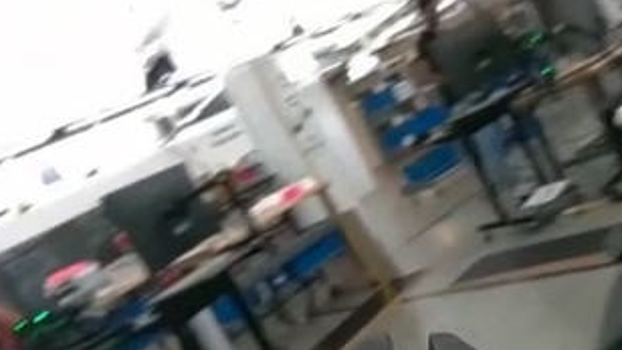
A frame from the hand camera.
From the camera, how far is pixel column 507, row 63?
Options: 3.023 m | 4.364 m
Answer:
4.364 m
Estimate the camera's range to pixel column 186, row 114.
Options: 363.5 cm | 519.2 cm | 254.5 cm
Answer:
519.2 cm
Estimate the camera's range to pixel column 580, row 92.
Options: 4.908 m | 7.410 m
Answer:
4.908 m
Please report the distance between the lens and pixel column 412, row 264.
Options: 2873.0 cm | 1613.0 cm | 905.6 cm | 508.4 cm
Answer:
508.4 cm
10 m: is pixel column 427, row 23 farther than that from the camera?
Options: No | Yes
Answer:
No
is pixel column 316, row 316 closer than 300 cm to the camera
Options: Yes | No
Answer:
No
